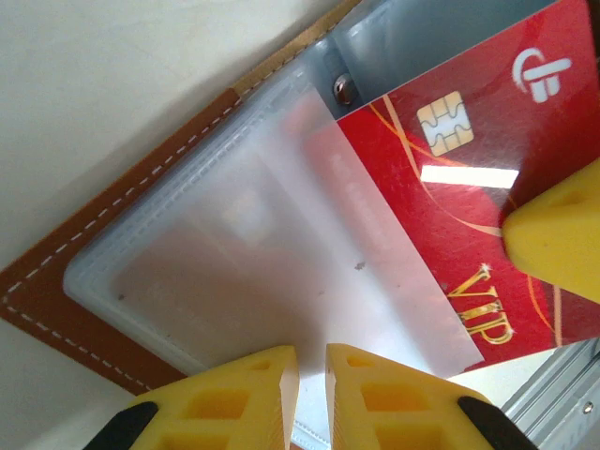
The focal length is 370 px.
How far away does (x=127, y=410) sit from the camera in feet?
0.203

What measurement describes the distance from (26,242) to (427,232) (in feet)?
0.267

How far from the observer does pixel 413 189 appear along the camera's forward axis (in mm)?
79

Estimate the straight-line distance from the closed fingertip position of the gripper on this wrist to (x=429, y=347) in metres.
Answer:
0.038

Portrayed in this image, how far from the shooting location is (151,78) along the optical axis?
0.068 metres

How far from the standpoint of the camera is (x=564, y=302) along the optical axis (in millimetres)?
91

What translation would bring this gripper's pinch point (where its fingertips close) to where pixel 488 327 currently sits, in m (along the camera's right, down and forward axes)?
(0.049, -0.007, 0.005)

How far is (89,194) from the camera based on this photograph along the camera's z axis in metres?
0.069

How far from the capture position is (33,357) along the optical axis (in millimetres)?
73

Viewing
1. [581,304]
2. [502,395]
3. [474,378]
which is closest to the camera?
[581,304]

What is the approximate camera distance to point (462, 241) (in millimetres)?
85

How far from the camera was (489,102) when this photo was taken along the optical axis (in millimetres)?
69

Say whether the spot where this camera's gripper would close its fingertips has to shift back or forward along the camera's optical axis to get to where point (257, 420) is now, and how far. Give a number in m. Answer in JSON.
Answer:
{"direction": "back", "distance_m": 0.035}

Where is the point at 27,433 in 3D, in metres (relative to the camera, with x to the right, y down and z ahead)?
(-0.058, 0.044, 0.077)

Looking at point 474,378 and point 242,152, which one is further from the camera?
point 474,378

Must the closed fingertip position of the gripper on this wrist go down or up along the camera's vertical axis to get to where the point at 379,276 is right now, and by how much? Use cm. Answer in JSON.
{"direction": "up", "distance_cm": 2.2}

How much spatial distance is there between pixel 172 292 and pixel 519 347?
0.306ft

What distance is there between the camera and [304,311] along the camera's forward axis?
0.284ft

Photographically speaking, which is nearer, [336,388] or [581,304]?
[336,388]

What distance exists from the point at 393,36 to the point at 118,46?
0.055 metres

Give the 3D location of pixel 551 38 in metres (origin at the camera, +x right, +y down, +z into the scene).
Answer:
(0.045, -0.033, 0.065)

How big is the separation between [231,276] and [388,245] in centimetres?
3.7

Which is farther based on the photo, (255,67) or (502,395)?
(502,395)

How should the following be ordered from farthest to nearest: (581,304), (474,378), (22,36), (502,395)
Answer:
(502,395) > (474,378) > (581,304) > (22,36)

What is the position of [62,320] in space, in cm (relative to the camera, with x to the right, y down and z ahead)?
(-4.6, 1.9, 7.1)

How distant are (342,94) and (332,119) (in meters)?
0.011

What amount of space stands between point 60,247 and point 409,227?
72 millimetres
